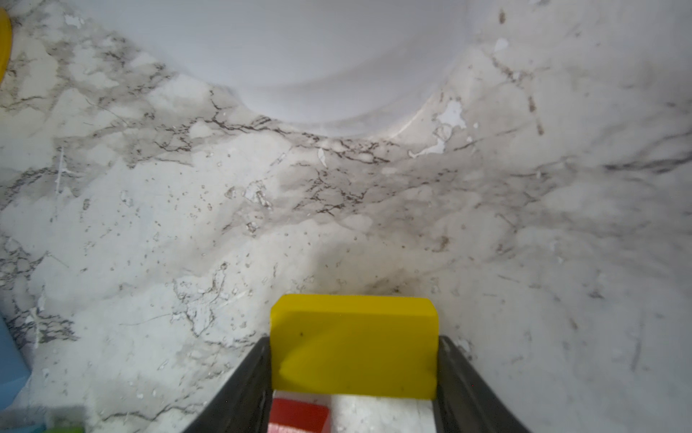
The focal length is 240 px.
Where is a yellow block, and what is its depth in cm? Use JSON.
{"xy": [349, 345], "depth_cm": 8.6}
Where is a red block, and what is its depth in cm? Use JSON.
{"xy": [294, 417], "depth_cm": 10.2}
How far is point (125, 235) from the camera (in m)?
0.143
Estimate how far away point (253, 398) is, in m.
0.075
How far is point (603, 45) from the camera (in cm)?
9.8
